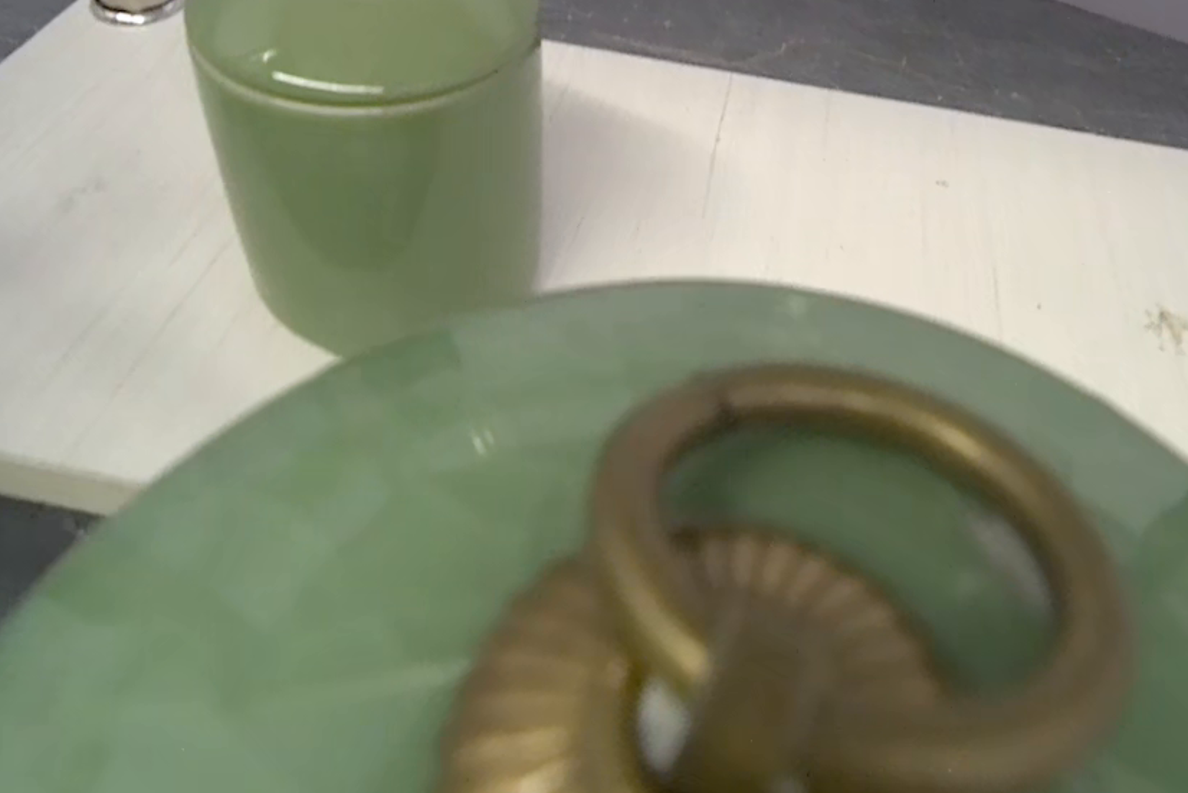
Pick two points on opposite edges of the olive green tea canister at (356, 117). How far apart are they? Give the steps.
Actual size: about 7.0 cm
Opposite edges: (217, 157), (538, 66)
Apparent size = sqrt((538 - 217)^2 + (157 - 66)^2) = 334 px
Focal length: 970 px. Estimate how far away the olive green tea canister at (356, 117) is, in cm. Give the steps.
Distance = focal length * actual size / apparent size = 970 * 7.0 / 334 = 20.3 cm
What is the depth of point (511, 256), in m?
0.238
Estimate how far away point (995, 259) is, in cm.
29.5
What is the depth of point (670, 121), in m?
0.329
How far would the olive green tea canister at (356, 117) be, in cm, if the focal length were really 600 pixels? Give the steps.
Distance = focal length * actual size / apparent size = 600 * 7.0 / 334 = 12.6 cm
